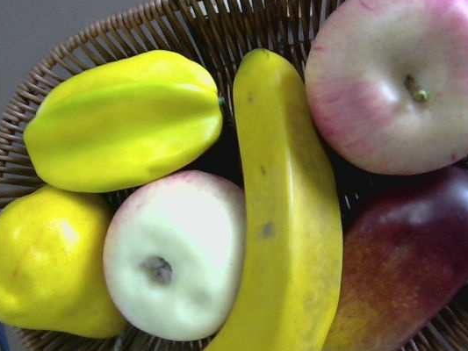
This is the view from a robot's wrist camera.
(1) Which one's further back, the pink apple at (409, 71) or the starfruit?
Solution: starfruit
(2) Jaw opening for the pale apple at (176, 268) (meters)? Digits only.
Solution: 0.064
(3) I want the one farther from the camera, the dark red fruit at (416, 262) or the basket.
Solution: basket
